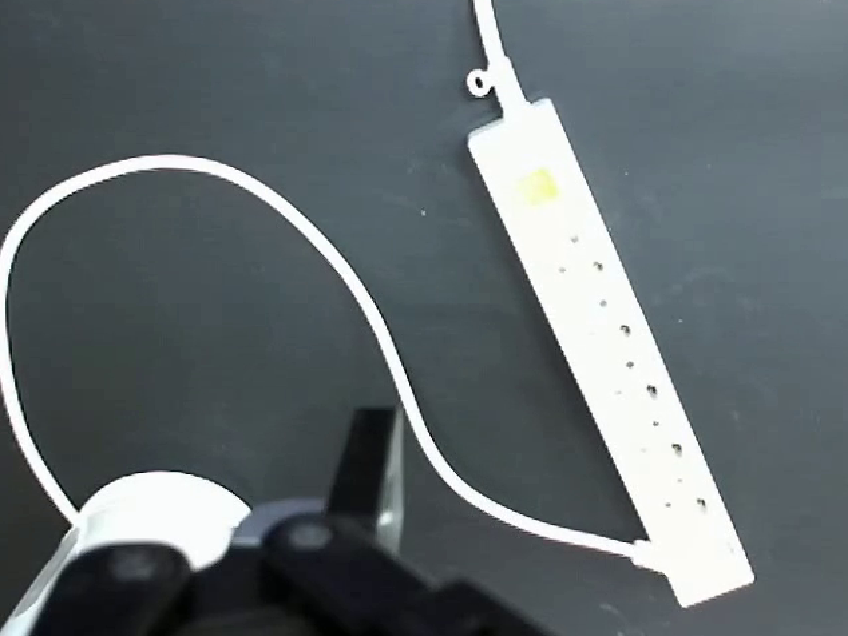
1. how wide would u say the long white plastic power strip at <523, 152> is
Report lengths in mm.
around 51mm
2. I want to know how far the long white plastic power strip at <523, 152> is from the camera. Report lengths in mm.
around 531mm
